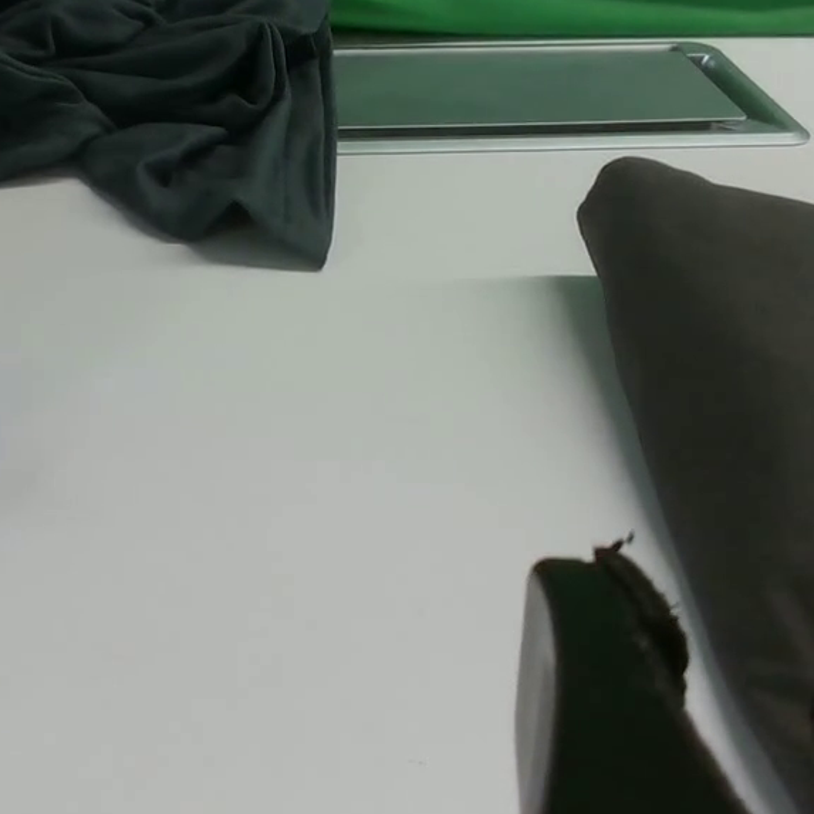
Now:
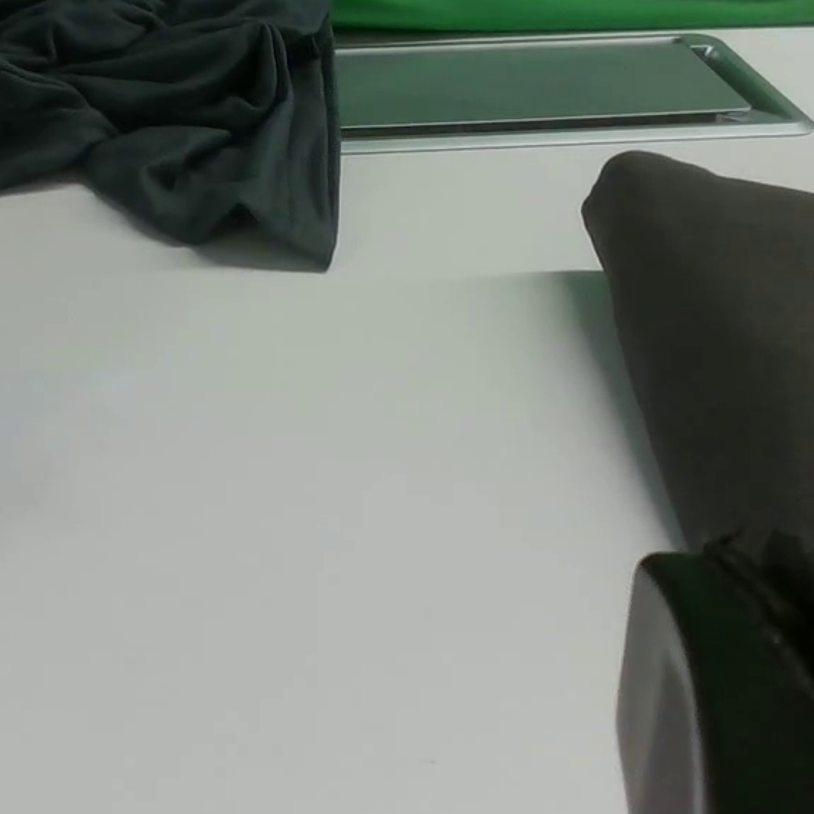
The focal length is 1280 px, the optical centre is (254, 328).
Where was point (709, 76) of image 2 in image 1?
[705, 84]
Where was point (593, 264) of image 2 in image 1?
[587, 269]
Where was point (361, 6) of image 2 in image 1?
[358, 7]
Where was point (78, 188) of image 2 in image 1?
[74, 182]
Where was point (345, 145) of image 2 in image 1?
[341, 145]
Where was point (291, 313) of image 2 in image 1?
[285, 311]
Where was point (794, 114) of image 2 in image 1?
[790, 124]
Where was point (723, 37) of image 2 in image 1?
[720, 46]
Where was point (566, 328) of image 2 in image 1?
[559, 332]
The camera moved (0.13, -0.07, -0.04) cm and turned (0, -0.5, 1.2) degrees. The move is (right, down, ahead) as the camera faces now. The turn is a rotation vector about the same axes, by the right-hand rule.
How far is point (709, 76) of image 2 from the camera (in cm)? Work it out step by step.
In image 1: (705, 84)
Lens distortion: small
Without the rotation = (705, 84) rotated by (0, 0.5, -1.2) degrees = (712, 74)
Parallax in x = 712 − 709 = 3 px, too small to triangulate
Estimated depth ≈ 61.8 cm
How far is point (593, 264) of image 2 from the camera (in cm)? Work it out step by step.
In image 1: (587, 269)
Lens distortion: small
Without the rotation = (587, 269) rotated by (0, 0.5, -1.2) degrees = (598, 262)
Parallax in x = 598 − 593 = 5 px, too small to triangulate
Estimated depth ≈ 46.8 cm
